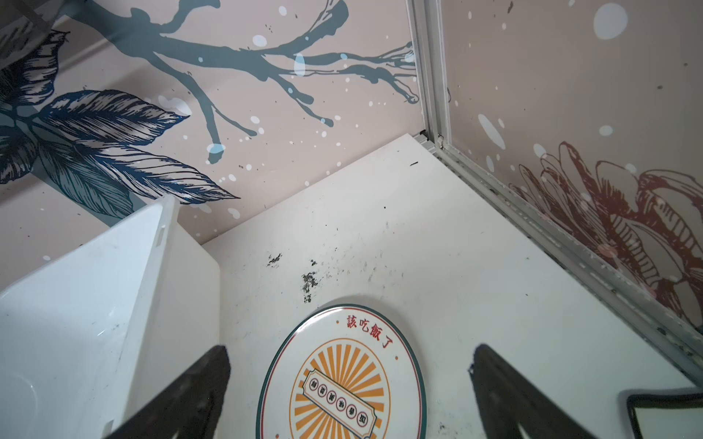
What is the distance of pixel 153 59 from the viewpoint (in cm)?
35.2

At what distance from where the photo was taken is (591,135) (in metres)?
0.239

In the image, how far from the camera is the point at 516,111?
1.029ft

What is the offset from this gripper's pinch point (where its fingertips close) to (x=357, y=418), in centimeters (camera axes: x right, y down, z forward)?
(0.8, 14.0, 15.3)

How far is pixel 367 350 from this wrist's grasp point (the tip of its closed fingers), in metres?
0.211

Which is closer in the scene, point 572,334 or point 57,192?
point 572,334

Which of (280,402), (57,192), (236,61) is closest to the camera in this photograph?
(280,402)

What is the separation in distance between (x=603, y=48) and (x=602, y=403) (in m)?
0.266

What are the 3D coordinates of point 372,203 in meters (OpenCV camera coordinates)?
(0.038, -0.019, 0.429)

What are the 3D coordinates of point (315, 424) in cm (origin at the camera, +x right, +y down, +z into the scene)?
(-3.6, 20.2, 25.4)

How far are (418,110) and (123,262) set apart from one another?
1.930 feet

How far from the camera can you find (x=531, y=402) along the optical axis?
66mm

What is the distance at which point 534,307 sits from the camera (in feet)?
0.832

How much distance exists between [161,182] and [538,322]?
1.945ft

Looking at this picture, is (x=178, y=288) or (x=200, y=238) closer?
(x=178, y=288)

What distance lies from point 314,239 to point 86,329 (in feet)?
1.416

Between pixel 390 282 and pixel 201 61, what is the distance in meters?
0.408

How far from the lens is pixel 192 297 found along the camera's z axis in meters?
0.326

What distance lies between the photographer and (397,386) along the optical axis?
25.1cm

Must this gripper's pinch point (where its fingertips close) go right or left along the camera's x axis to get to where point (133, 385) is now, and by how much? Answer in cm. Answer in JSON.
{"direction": "left", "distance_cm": 16.4}

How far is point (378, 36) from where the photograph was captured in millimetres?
410

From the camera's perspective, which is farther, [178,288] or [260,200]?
[260,200]

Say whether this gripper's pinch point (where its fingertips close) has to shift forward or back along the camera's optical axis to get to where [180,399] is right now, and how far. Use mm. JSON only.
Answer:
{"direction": "back", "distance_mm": 26}

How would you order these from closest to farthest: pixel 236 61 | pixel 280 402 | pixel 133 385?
pixel 133 385, pixel 280 402, pixel 236 61

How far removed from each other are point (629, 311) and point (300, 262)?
403 mm

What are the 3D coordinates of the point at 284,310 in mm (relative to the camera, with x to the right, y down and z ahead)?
(-94, 128, 354)

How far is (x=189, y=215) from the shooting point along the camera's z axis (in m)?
0.500
